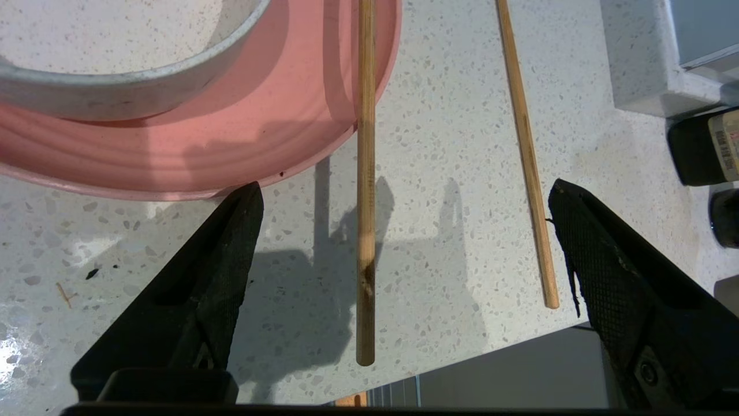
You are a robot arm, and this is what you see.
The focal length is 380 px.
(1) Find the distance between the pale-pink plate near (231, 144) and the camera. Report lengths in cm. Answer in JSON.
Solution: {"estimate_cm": 16.2}
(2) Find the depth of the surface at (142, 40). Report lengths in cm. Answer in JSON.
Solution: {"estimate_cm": 15.0}
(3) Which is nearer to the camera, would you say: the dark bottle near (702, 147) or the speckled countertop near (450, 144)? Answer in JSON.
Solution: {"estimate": "speckled countertop"}
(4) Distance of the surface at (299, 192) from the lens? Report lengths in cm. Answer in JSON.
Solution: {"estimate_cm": 17.9}
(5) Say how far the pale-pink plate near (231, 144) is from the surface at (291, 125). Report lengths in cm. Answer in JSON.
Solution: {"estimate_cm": 2.9}
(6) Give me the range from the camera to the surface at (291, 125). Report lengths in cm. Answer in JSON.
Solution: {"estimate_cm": 17.6}
